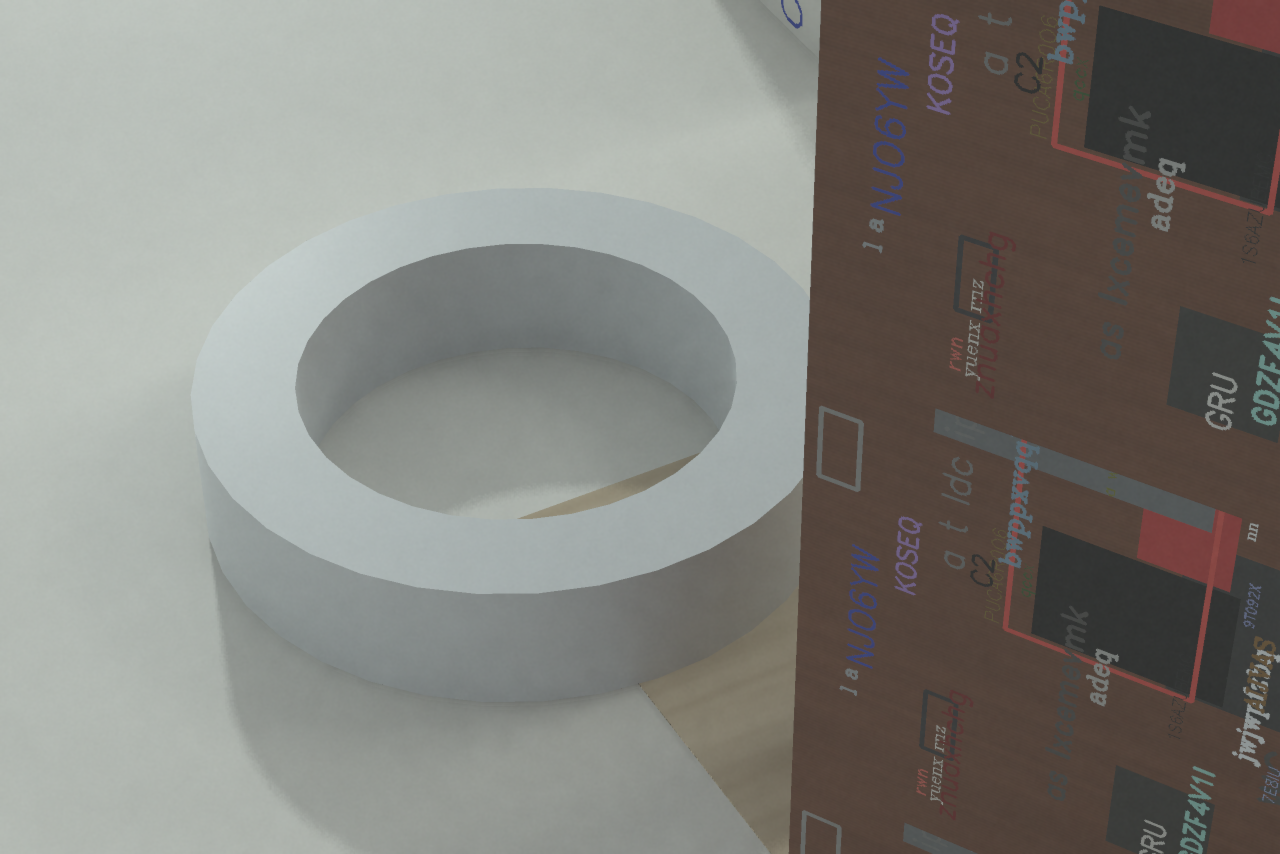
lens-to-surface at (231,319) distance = 51.4 centimeters
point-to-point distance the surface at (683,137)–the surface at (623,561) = 15.9 centimeters
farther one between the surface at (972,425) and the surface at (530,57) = the surface at (530,57)
